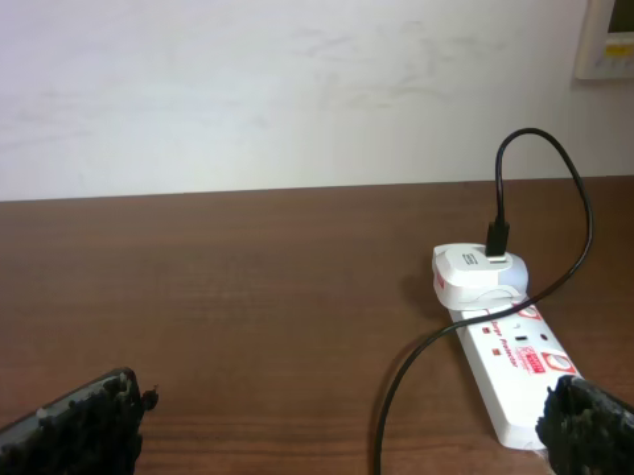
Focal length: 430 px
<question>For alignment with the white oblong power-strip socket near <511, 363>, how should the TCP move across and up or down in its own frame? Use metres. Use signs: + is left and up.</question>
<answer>-0.110, -0.129</answer>
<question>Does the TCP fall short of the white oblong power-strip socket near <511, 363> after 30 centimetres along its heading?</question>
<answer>No</answer>
